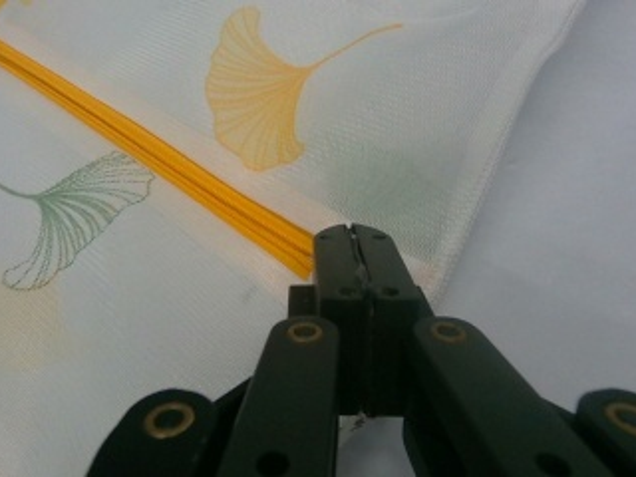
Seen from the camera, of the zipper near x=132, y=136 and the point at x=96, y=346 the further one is the zipper near x=132, y=136.
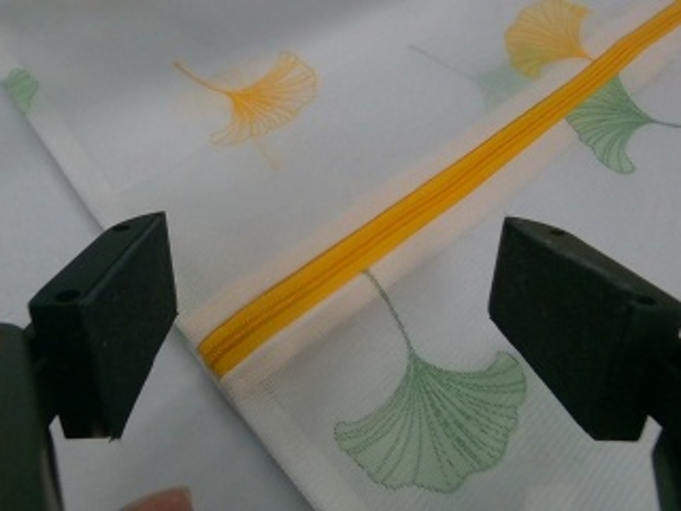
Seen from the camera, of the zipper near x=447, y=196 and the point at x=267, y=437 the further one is the zipper near x=447, y=196.
